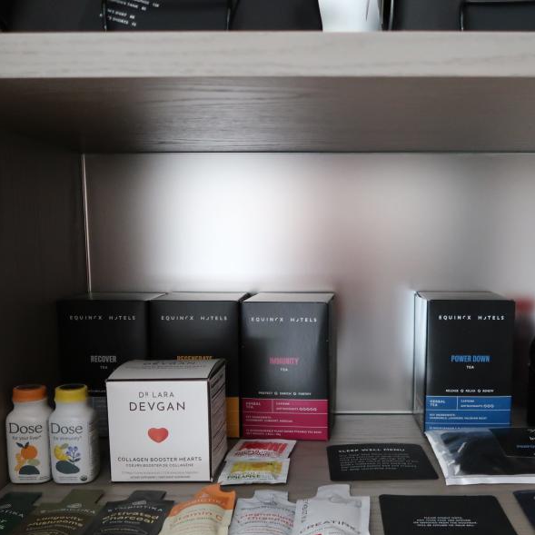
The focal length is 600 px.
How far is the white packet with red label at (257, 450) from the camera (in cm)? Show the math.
Edge pixels: (229, 450), (294, 448)
Physical span ≈ 8.3 cm
Span in the image = √((294 - 229)² + (450 - 448)²) = 65 px
Depth = focal length · physical span / span in the image = 600 · 8.3 / 65 = 76.6 cm
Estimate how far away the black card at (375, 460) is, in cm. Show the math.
Edge pixels: (328, 463), (430, 461)
Physical span ≈ 12.7 cm
Span in the image = √((430 - 328)² + (463 - 461)²) = 102 px
Depth = focal length · physical span / span in the image = 600 · 12.7 / 102 = 74.7 cm
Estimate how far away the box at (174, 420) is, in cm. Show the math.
Edge pixels: (166, 360), (166, 482)
Physical span ≈ 13.8 cm
Span in the image = 482 - 360 = 122 px
Depth = focal length · physical span / span in the image = 600 · 13.8 / 122 = 67.9 cm
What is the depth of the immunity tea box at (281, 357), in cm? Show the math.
Edge pixels: (288, 292), (287, 439)
Physical span ≈ 19.9 cm
Span in the image = √((288 - 287)² + (439 - 292)²) = 147 px
Depth = focal length · physical span / span in the image = 600 · 19.9 / 147 = 81.2 cm
